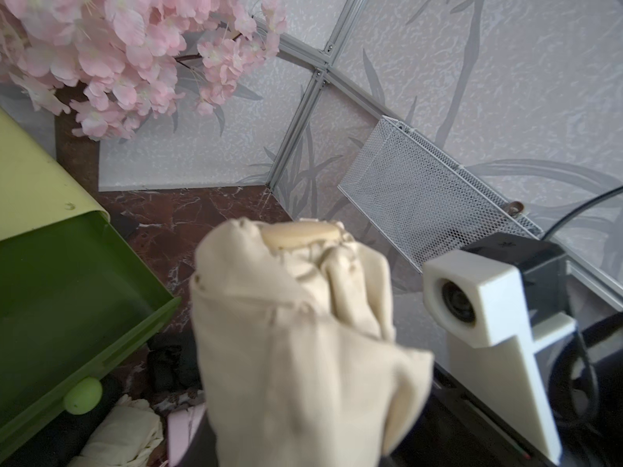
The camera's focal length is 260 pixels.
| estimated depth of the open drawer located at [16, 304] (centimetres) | 21.3 |
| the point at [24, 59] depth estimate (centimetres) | 21.4 |
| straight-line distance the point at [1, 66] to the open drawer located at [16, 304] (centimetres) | 22.7 |
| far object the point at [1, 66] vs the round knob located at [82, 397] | point at [1, 66] |
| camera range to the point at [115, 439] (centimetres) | 26.5 |
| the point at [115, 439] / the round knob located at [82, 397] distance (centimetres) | 13.0 |
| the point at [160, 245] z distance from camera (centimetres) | 51.5 |
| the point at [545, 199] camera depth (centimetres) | 52.5 |
